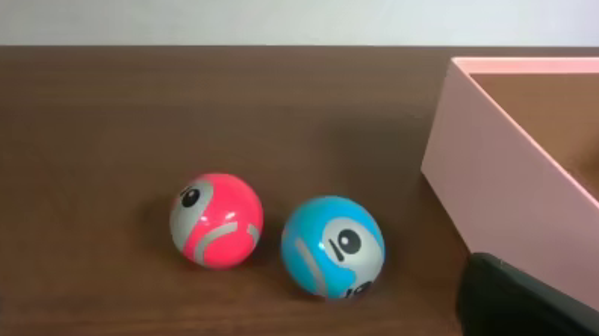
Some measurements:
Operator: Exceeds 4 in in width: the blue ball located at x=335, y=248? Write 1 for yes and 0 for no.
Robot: 0
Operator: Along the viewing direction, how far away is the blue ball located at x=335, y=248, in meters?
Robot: Approx. 0.266 m.
